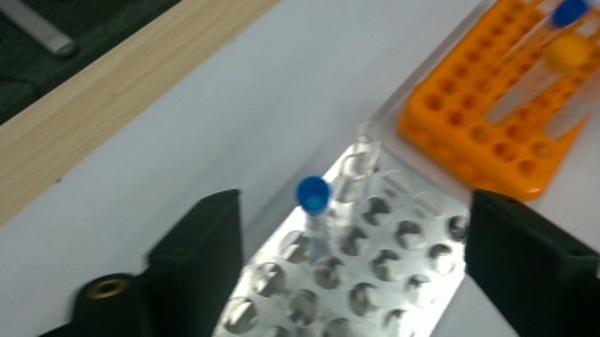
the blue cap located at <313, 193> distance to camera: 16 centimetres
